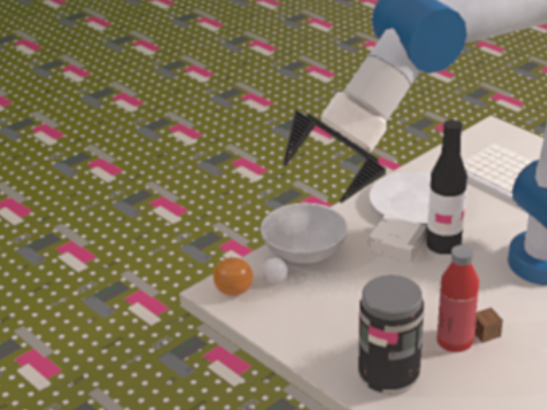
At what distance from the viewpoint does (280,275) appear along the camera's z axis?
5.099ft

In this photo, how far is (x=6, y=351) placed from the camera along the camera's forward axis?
273.2cm

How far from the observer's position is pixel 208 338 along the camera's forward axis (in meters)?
2.74

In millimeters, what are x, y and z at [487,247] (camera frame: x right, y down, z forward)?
(357, 71, 1632)

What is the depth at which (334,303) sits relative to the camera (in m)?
1.53

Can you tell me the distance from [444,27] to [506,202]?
567mm

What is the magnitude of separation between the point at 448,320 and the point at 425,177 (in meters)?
0.45

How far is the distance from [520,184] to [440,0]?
1.210 feet

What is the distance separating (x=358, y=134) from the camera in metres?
1.27

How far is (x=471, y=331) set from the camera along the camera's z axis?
140.9 centimetres

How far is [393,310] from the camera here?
127.9cm

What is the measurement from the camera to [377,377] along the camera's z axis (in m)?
1.34

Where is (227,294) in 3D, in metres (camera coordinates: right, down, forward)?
(-0.070, 0.137, 1.534)

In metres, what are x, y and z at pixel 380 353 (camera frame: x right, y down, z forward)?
(0.142, 0.198, 1.316)

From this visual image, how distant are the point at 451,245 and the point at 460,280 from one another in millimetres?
258

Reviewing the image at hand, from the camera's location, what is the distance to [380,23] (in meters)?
1.30
